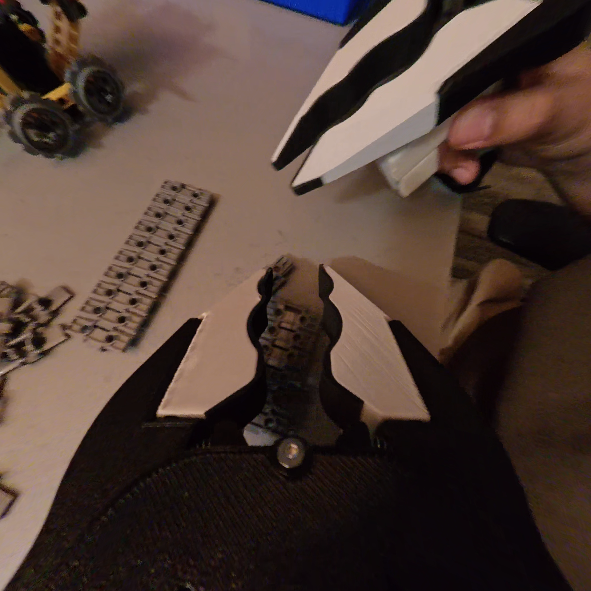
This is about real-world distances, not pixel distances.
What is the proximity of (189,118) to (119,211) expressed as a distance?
0.336ft

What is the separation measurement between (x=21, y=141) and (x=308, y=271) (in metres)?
0.210

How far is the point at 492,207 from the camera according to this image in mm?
1115

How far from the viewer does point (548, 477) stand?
0.114 metres

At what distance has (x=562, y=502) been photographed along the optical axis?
107 millimetres

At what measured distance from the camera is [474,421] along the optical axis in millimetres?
62

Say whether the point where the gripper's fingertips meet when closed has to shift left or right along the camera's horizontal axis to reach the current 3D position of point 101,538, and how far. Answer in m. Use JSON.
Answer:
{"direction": "left", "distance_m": 0.032}

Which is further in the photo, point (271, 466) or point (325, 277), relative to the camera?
point (325, 277)

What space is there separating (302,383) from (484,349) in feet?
0.460

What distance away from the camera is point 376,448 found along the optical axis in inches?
2.48

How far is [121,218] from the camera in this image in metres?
0.178

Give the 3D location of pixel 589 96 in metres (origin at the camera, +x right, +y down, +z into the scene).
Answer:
(0.138, -0.093, 0.116)

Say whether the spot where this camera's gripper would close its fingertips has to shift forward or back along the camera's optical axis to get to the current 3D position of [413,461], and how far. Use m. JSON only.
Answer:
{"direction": "back", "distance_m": 0.099}

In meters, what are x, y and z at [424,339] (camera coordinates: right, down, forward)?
(0.084, 0.029, 0.162)

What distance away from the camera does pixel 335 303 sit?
104 millimetres

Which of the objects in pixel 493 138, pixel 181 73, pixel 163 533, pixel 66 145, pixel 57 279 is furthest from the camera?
pixel 181 73

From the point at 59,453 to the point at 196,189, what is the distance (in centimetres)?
17.8

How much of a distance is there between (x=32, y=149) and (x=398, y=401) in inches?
10.46

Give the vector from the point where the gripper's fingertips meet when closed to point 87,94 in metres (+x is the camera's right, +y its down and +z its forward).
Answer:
(-0.151, -0.132, 0.028)

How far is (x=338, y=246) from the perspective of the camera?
0.180m

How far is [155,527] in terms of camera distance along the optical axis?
4.2cm

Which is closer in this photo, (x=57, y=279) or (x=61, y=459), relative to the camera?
(x=61, y=459)

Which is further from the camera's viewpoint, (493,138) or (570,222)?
(570,222)

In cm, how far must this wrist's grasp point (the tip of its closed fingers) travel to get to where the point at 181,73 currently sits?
22.9

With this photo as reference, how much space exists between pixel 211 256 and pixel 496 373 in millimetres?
202

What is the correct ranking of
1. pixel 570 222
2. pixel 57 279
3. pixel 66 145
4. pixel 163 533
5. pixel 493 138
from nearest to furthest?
pixel 163 533
pixel 493 138
pixel 57 279
pixel 66 145
pixel 570 222

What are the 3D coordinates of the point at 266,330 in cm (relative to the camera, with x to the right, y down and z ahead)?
(-1.8, 2.2, 15.1)
